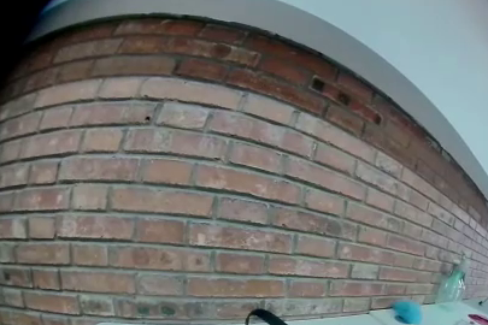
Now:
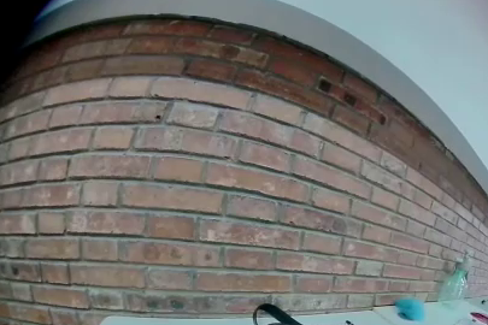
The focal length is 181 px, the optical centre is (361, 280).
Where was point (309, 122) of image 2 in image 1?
[301, 122]
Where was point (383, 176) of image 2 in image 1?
[378, 177]
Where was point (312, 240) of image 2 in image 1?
[306, 243]
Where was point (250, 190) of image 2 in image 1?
[240, 192]
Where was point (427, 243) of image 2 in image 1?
[423, 245]
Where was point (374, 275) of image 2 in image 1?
[370, 278]
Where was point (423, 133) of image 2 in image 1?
[419, 133]
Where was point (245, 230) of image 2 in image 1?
[236, 233]
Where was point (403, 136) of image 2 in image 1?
[398, 136]
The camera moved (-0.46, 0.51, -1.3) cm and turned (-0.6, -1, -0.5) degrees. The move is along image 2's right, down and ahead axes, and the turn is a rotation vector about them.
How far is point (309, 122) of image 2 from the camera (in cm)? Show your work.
Match in image 1: (301, 122)
Lens distortion: too large to triangulate
Estimated depth ~ 34.3 cm
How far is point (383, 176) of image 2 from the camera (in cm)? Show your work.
Match in image 1: (378, 177)
Lens distortion: too large to triangulate
Estimated depth ~ 51.3 cm
